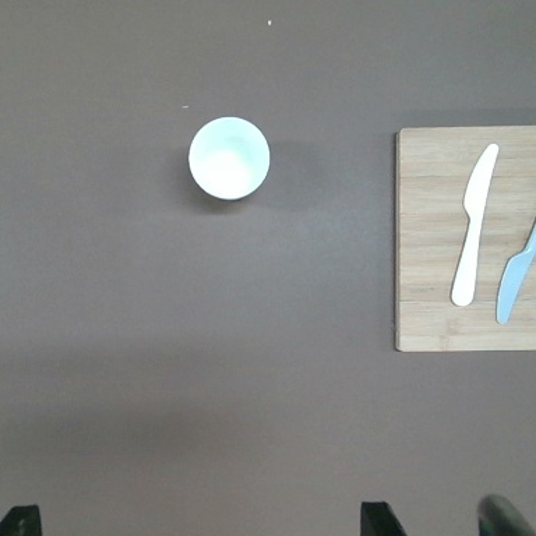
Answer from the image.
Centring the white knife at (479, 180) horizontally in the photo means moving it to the left.
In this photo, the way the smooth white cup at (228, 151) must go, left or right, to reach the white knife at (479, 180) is right.
